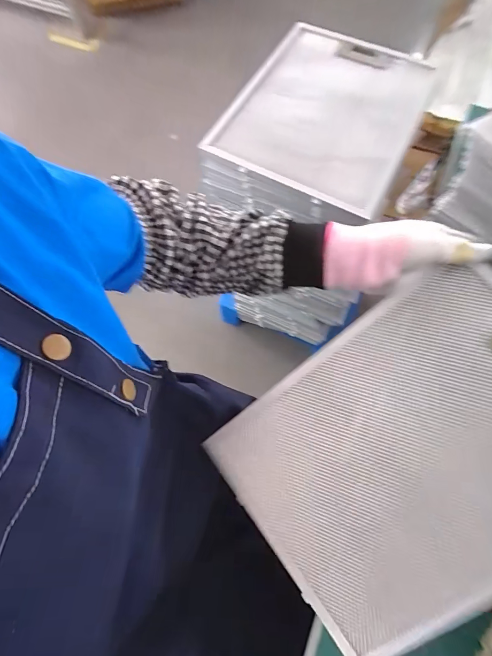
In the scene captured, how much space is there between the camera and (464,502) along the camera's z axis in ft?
1.031

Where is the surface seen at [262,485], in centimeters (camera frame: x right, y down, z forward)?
(1.7, 17.5, 36.0)

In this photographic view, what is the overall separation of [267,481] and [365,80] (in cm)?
62.8

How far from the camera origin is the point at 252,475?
0.361 metres

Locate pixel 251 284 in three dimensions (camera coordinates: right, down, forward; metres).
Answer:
(0.005, -0.046, 0.354)

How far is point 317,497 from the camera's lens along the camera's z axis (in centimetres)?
35.8

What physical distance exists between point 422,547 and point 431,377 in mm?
163

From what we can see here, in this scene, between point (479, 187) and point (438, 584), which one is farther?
point (479, 187)

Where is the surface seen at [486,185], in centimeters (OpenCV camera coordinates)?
(27.2, -16.1, 38.7)

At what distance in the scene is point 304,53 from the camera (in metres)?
0.562

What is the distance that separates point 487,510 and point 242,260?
1.076 ft

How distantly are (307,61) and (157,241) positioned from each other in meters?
0.470

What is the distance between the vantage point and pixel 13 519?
0.161 m

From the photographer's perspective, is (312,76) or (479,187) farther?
(312,76)

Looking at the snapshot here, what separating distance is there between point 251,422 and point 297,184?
31.6 cm

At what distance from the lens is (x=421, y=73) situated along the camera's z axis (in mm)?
530

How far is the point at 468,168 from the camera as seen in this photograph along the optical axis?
1.286ft

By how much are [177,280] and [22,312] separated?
0.193 metres

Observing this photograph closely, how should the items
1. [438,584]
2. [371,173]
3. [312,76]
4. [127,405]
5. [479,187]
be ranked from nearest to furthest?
1. [127,405]
2. [438,584]
3. [479,187]
4. [371,173]
5. [312,76]

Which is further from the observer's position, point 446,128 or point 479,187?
point 446,128

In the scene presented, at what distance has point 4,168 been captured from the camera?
177 mm

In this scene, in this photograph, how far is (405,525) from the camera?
32.9 centimetres

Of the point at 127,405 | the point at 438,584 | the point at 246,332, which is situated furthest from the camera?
the point at 246,332
